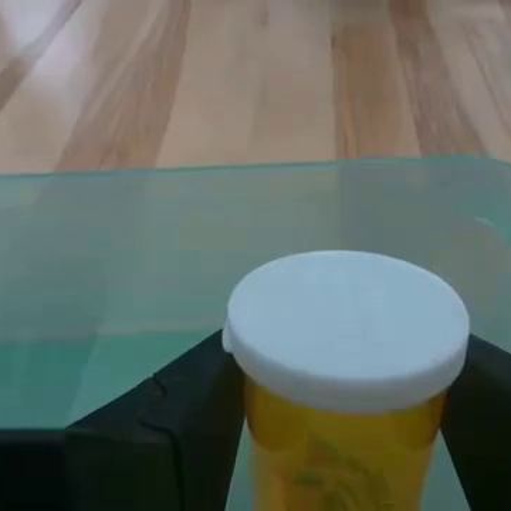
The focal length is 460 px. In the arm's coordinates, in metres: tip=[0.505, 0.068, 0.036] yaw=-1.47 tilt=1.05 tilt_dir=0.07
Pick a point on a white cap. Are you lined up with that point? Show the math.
White cap: pixel (347, 325)
Spot straight below the gripper: (339, 336)
Error right in the image ≈ -0.003 m
Error up in the image ≈ -0.015 m, after correcting for the viewing angle (in raw pixels, the point is above the landing spot)
Image right, in the arm's axes = (cos(yaw), sin(yaw)) = (cos(-1.47), sin(-1.47)) = (0.101, -0.995)
Image up, in the arm's axes = (-sin(yaw), cos(yaw)) = (0.995, 0.101)
Move = error right * image right + error up * image up = -0.003 * (0.101, -0.995) + (-0.015) * (0.995, 0.101) = (-0.015, 0.001) m
Target = tip + move = (0.505, 0.068) + (-0.015, 0.001) = (0.490, 0.069) m
Length of the move = sqrt((-0.015)^2 + 0.001^2) = 0.015 m
Lined up (within 0.02 m)? 0.015 < 0.02, so yes
